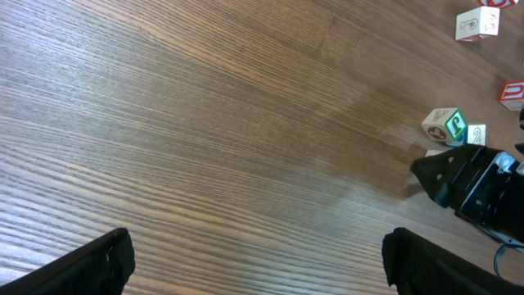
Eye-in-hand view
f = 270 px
**What lateral offset separates the pale red-edged cube at (512, 95) from the gripper's fingertips, in m?**
It comes to 0.339 meters right.

**How far forward along the gripper's pointing direction does the pale red-edged cube at (512, 95) sit relative to the gripper's fingertips, in m?**
0.282 meters in the pointing direction.

